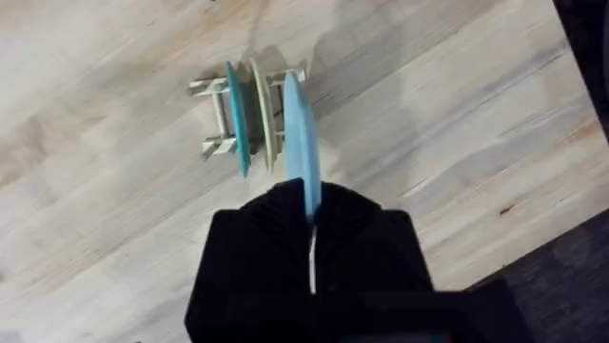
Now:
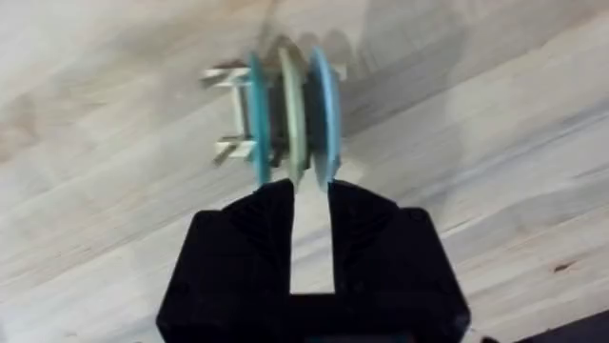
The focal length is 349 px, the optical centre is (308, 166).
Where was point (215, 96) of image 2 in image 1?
[199, 101]
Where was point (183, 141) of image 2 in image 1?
[176, 142]
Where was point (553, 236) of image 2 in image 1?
[493, 186]
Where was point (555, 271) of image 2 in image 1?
[500, 214]
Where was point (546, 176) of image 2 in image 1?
[479, 136]
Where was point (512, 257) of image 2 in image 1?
[464, 208]
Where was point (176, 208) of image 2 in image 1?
[175, 202]
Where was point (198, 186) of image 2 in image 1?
[193, 179]
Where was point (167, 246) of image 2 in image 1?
[170, 237]
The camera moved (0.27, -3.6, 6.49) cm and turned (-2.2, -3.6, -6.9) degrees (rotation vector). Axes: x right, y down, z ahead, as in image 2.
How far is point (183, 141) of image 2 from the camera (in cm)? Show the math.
Same point in image 1: (176, 142)
Lens distortion: small
With the camera's turn undone = (176, 142) rotated by (2.2, 3.6, 6.9) degrees = (205, 115)
Parallax in y = 115 - 141 = -26 px
Pixels from centre = 115 - 166 = -51 px
Depth = (focal length * move down - pixels from centre * move ahead) / parallax = (349 * (-3.6) - (-51) * 6.49) / (-26) = (-1256.4 - (-330.99)) / (-26) = -925.41 / (-26) = 35.6 cm
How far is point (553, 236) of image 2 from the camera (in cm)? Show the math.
Same point in image 1: (493, 186)
Lens distortion: small
With the camera's turn undone = (493, 186) rotated by (2.2, 3.6, 6.9) degrees = (518, 197)
Parallax in y = 197 - 236 = -39 px
Pixels from centre = 197 - 166 = 31 px
Depth = (focal length * move down - pixels from centre * move ahead) / parallax = (349 * (-3.6) - 31 * 6.49) / (-39) = (-1256.4 - 201.19) / (-39) = -1457.59 / (-39) = 37.4 cm
